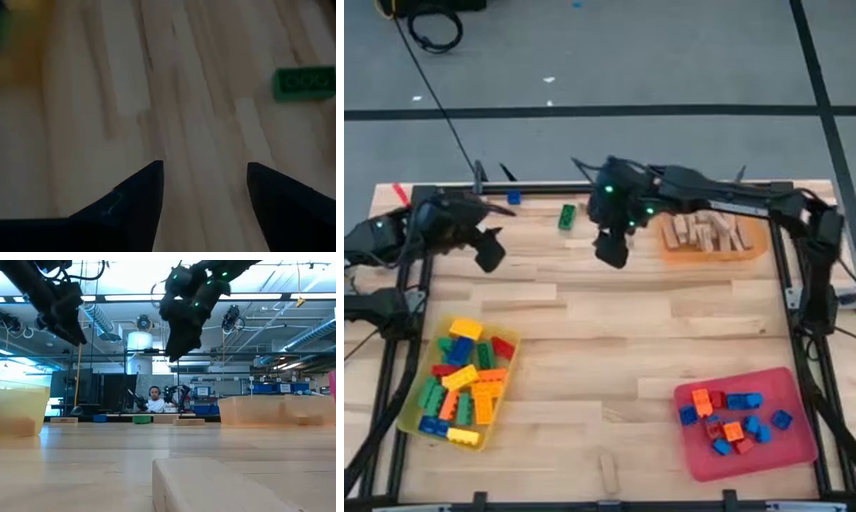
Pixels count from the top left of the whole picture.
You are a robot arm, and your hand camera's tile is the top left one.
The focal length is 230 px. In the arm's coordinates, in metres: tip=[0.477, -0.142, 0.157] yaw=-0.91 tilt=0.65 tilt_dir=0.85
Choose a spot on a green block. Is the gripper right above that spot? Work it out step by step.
Green block: at (306, 81)
Spot straight below the gripper: (215, 186)
Offset right in the picture ≈ 0.104 m
Offset up in the picture ≈ 0.113 m
Picture right, in the arm's axes = (cos(yaw), sin(yaw)) = (cos(-0.91), sin(-0.91)) = (0.614, -0.790)
Picture up, in the arm's axes = (-sin(yaw), cos(yaw)) = (0.790, 0.614)
Move = offset right * picture right + offset up * picture up = 0.104 * (0.614, -0.790) + 0.113 * (0.790, 0.614) = (0.153, -0.013) m
Goal = tip + move = (0.477, -0.142) + (0.153, -0.013) = (0.630, -0.155) m
Distance to move = sqrt(0.153^2 + (-0.013)^2) = 0.154 m
Lined up (within 0.02 m)? 0.154 >= 0.02, so no
